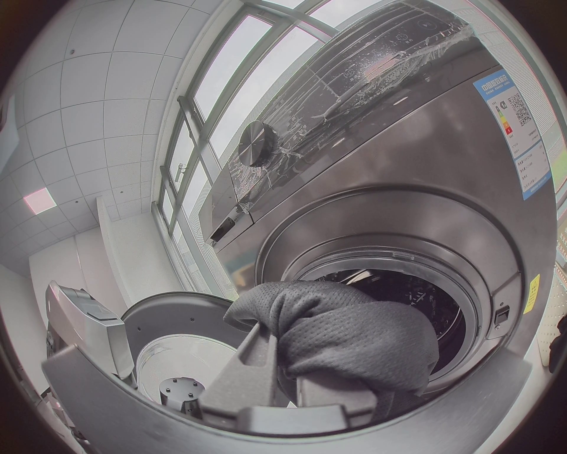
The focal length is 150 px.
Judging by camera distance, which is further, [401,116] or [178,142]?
[178,142]

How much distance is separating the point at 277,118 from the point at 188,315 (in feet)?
1.21

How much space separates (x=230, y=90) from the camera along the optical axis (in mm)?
1068

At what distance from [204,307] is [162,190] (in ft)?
12.65

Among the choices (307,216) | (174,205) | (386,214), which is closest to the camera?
(386,214)

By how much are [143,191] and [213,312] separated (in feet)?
12.74

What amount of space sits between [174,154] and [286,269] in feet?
9.63

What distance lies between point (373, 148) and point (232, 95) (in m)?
1.57

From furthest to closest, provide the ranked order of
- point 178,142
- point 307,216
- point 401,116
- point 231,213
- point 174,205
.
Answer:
point 174,205, point 178,142, point 231,213, point 307,216, point 401,116

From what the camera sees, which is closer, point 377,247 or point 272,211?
point 377,247

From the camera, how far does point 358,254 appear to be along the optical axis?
162mm

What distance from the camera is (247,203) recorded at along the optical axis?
23.0 centimetres

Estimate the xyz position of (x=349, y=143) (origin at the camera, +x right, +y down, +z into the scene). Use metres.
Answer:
(0.061, -0.078, 0.126)

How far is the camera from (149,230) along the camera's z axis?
2859 millimetres

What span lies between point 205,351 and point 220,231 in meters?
0.26

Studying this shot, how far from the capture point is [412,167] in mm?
102

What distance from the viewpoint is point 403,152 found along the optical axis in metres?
0.10

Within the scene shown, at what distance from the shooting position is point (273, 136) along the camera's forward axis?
169 mm

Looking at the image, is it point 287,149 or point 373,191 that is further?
point 287,149

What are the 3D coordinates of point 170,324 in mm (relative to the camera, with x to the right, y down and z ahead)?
(-230, 199, 233)

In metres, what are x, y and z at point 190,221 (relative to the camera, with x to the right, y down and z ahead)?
(-1.617, -0.078, 2.400)

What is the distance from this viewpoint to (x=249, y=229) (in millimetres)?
252

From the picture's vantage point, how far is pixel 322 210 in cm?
17.6
